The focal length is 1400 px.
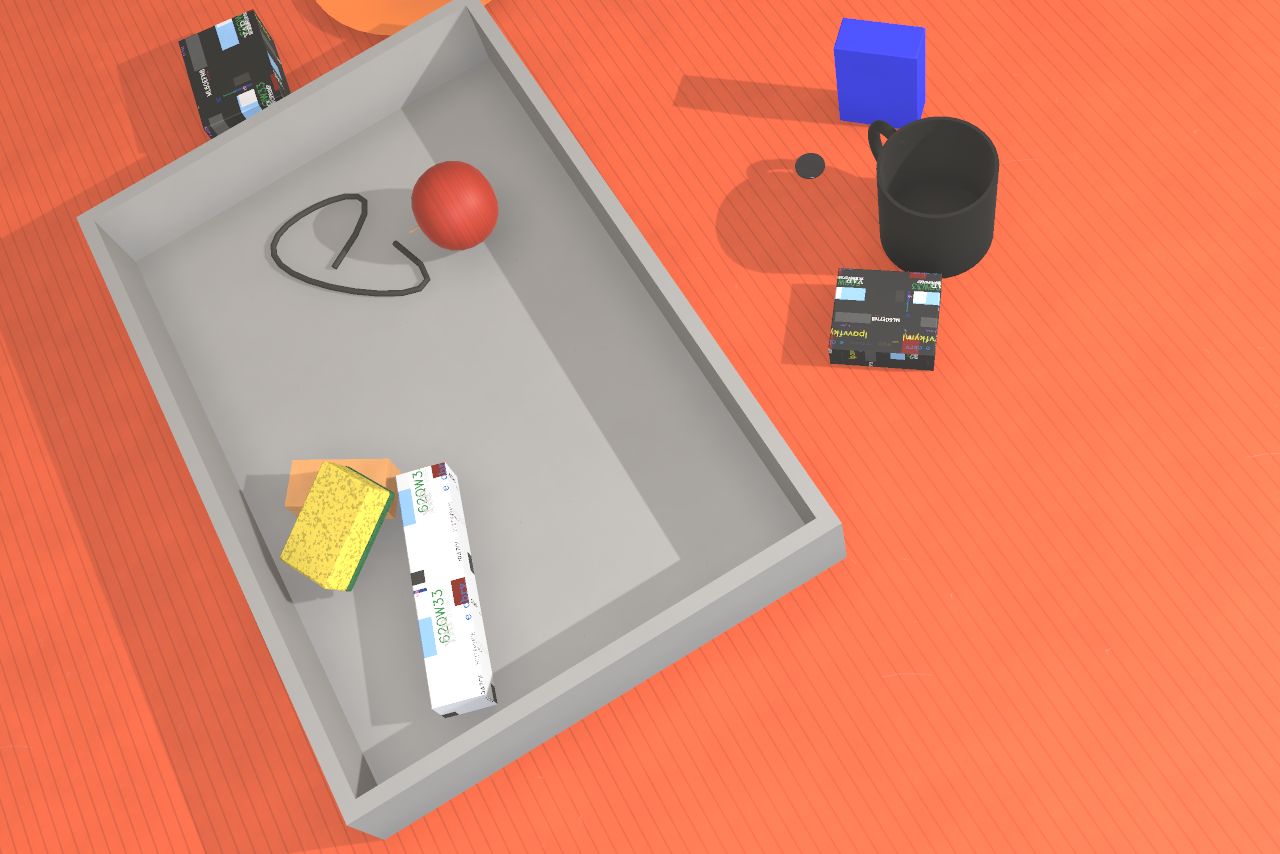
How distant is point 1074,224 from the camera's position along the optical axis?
112.6 cm

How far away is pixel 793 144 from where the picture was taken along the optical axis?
3.957 feet

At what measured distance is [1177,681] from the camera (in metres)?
0.97

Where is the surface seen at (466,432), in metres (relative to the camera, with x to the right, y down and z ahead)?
(-0.142, 0.004, 1.149)

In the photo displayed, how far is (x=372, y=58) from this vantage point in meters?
1.23

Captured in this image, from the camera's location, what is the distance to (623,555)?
3.545 ft

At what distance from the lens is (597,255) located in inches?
47.00

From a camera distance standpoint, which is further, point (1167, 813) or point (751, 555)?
point (751, 555)

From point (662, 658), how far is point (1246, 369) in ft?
1.60

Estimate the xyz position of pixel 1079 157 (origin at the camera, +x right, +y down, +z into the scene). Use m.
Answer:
(0.360, -0.221, 1.150)

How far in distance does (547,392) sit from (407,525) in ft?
0.53

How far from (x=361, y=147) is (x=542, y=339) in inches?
10.97

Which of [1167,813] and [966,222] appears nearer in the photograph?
[1167,813]

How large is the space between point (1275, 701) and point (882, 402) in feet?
1.14

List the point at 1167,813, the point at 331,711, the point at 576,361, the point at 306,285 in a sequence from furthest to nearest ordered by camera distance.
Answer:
the point at 306,285
the point at 576,361
the point at 331,711
the point at 1167,813

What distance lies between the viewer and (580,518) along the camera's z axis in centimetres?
109.9

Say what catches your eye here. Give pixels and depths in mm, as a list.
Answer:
- mug (935, 184): 1160 mm

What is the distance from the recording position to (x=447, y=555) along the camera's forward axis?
1070 mm
